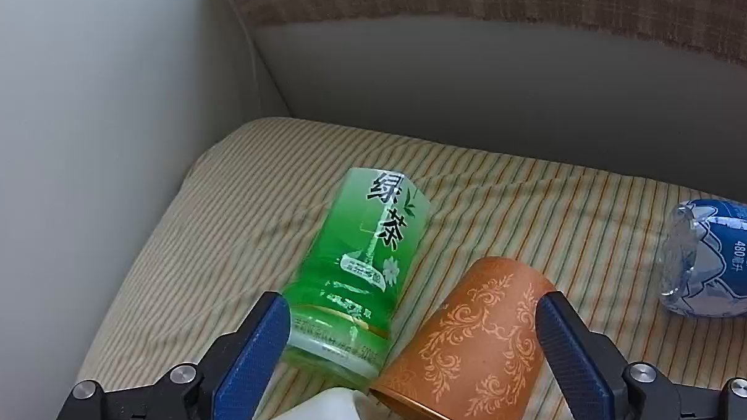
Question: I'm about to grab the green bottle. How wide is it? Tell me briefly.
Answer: About 5.4 centimeters across.

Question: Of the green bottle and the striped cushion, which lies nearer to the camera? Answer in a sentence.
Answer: It looks like the green bottle is nearer.

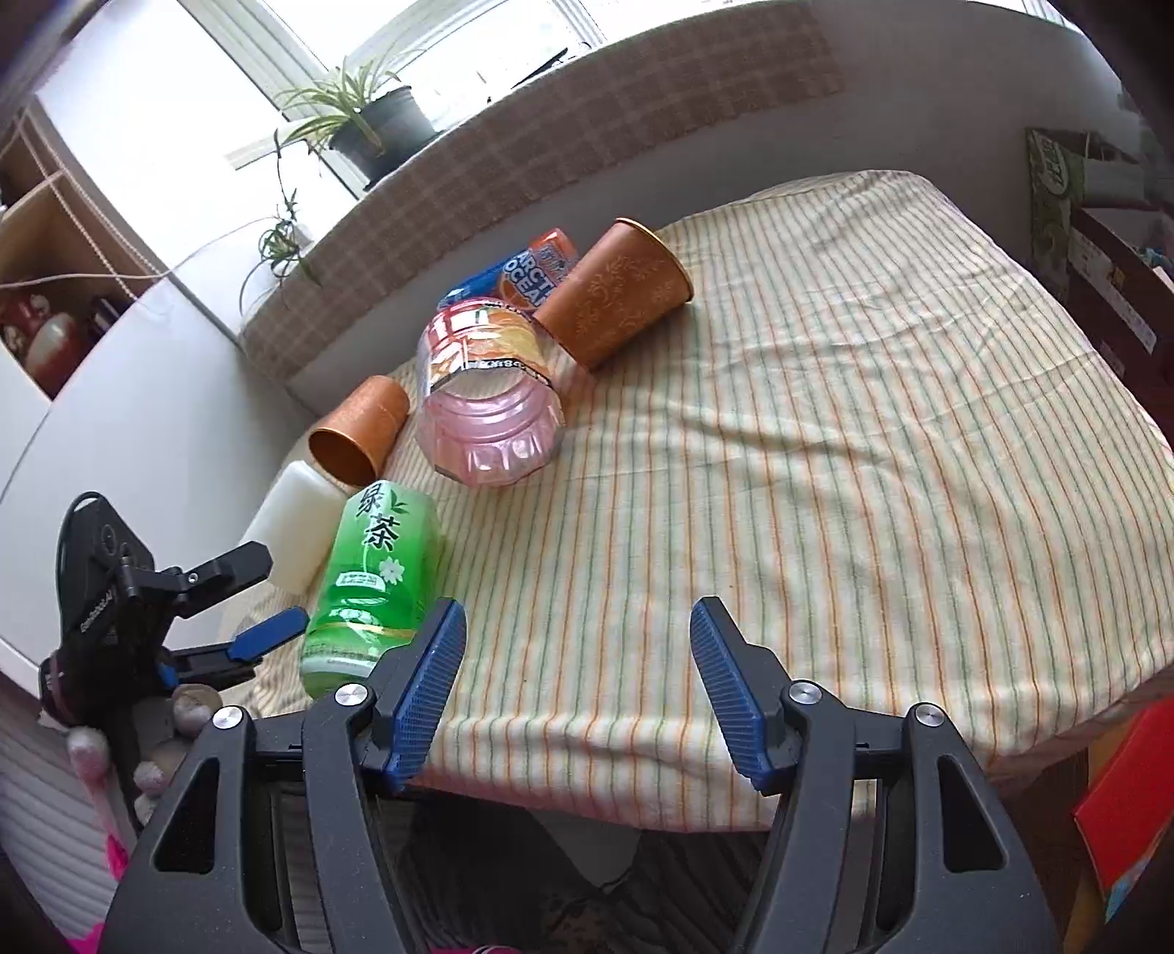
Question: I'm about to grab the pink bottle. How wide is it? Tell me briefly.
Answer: About 6.7 centimeters across.

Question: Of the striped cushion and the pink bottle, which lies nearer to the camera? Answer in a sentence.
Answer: It looks like the striped cushion is nearer.

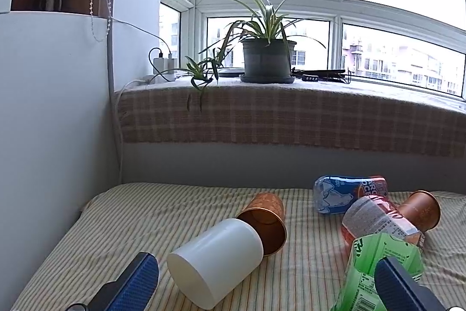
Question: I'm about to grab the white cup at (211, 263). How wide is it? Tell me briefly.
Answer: About 6.6 centimeters across.

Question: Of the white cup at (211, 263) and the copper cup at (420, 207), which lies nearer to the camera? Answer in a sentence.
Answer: It looks like the white cup is nearer.

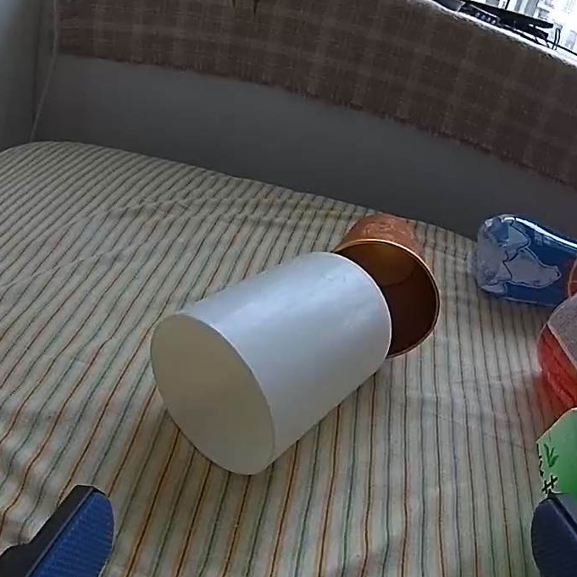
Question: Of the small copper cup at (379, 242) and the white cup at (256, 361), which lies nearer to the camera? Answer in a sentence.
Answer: It looks like the white cup is nearer.

